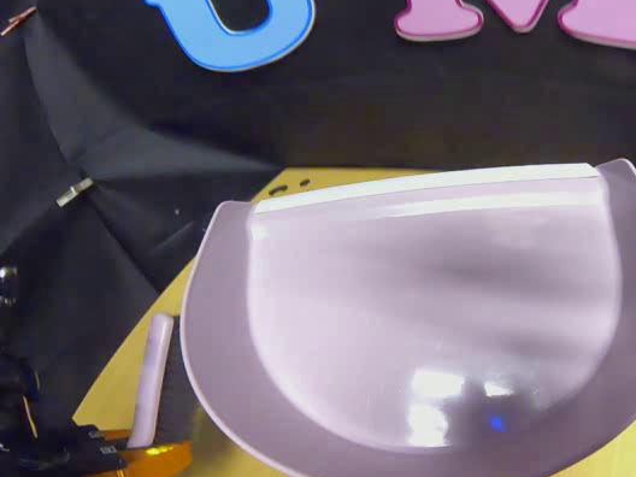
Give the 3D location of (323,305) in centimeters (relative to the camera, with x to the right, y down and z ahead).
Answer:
(0.2, 3.5, 18.0)

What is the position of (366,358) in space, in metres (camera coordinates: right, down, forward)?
(0.020, 0.059, 0.158)

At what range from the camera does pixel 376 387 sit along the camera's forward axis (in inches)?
5.87

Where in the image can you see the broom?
(147, 384)

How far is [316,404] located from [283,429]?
0.023 metres

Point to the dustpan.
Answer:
(436, 324)

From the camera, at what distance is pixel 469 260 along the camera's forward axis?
0.159 meters

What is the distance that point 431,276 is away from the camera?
0.536 ft

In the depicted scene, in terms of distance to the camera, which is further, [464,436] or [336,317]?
[336,317]

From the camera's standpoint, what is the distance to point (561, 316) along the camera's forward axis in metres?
0.132

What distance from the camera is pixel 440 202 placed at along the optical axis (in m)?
0.174

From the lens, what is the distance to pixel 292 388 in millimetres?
161

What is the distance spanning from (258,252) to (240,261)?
12 millimetres

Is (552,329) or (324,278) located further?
(324,278)

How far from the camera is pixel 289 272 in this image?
0.195 metres

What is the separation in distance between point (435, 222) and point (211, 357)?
0.121m

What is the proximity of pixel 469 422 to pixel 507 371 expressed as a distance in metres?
0.029

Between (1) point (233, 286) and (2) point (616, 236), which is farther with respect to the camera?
(1) point (233, 286)

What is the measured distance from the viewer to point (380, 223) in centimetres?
18.4
